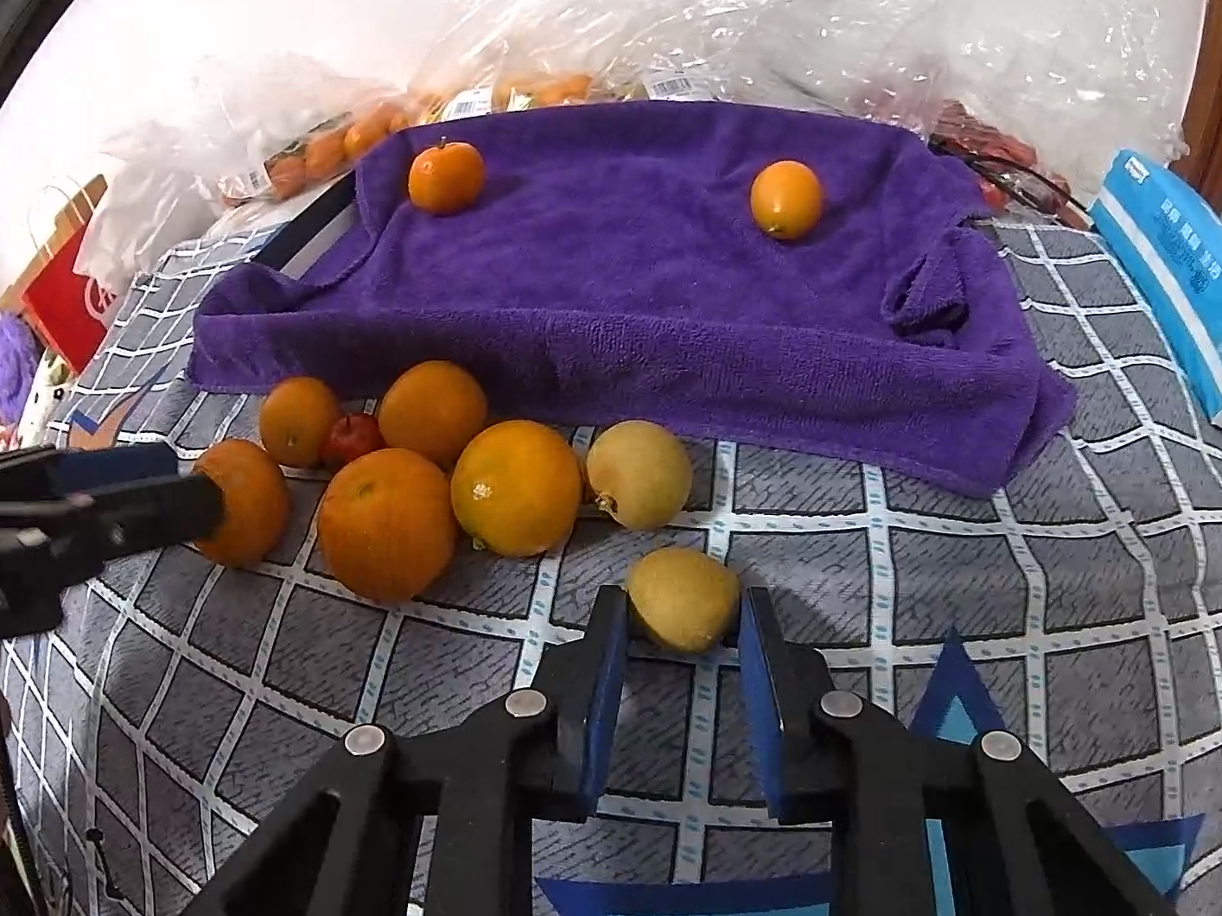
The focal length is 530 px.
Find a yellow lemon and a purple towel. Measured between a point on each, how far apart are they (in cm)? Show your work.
Yellow lemon: pixel (684, 598), depth ≈ 11.1 cm
Purple towel: pixel (631, 295), depth ≈ 18.9 cm
Difference across the image ≈ 9.3 cm
Depth difference = 18.9 - 11.1 = 7.8 cm
Total distance = sqrt(difference across the image^2 + depth difference^2) = sqrt(9.3^2 + 7.8^2) = 12.1 cm
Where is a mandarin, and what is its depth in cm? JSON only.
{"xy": [447, 176], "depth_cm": 22.2}
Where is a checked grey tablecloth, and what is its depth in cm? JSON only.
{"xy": [1106, 615], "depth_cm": 10.7}
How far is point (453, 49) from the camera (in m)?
0.292
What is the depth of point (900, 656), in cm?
11.3
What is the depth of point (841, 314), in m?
0.177
